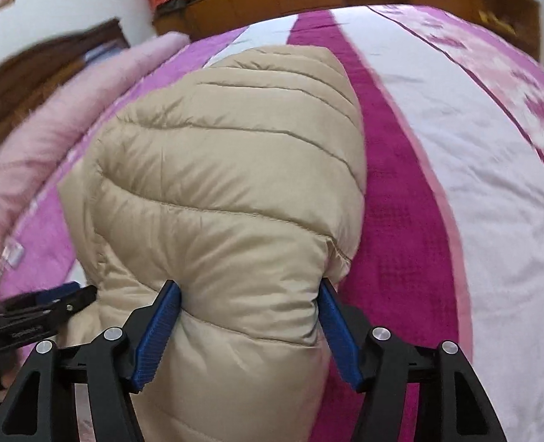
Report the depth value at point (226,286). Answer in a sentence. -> The depth of point (226,286) is 106 mm.
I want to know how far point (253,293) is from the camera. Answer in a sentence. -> From the viewpoint of this photo, point (253,293) is 102 mm away.
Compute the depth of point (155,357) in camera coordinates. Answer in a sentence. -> The estimated depth of point (155,357) from the camera is 75 mm.
